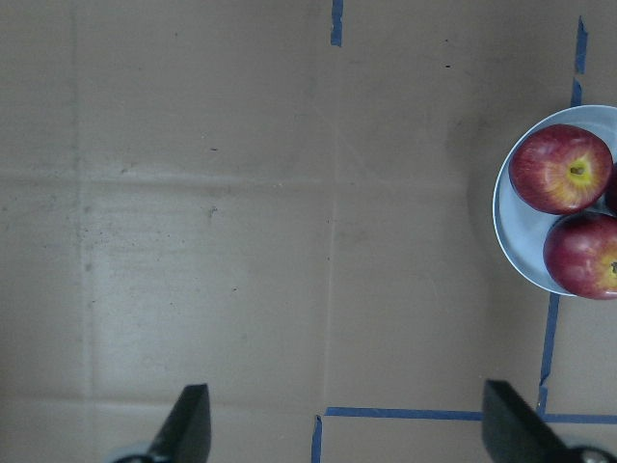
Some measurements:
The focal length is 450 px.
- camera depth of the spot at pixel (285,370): 46 centimeters
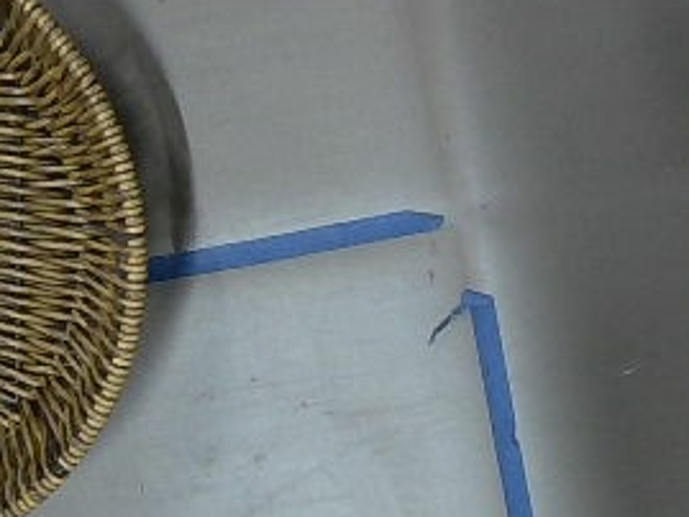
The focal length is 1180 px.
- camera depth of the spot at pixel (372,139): 45 centimeters
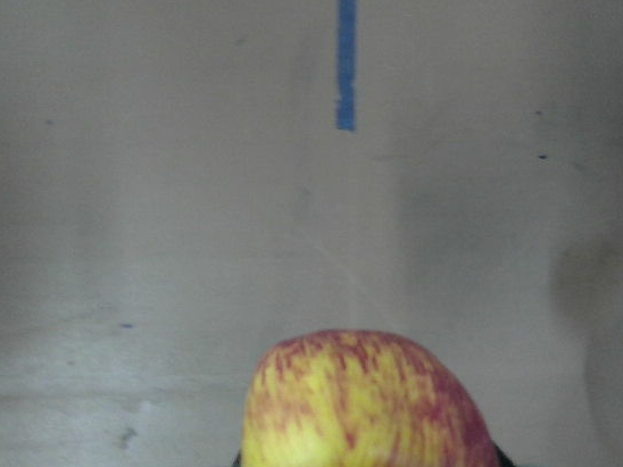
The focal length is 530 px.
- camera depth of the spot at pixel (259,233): 28 centimeters
